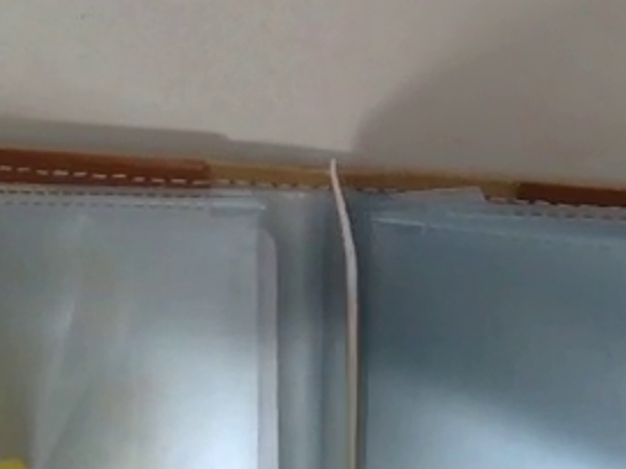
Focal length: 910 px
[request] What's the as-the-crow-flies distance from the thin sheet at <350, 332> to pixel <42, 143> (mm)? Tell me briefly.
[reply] Going straight from the thin sheet at <350, 332> to pixel <42, 143> covers 55 mm.
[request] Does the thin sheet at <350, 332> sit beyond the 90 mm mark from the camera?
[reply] Yes.
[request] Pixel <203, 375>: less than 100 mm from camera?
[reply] No.
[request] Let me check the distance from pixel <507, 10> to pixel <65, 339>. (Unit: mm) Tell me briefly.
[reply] Measured point to point, pixel <507, 10> and pixel <65, 339> are 81 mm apart.
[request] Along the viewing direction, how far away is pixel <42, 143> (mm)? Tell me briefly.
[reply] Looking through the camera, pixel <42, 143> is about 139 mm away.
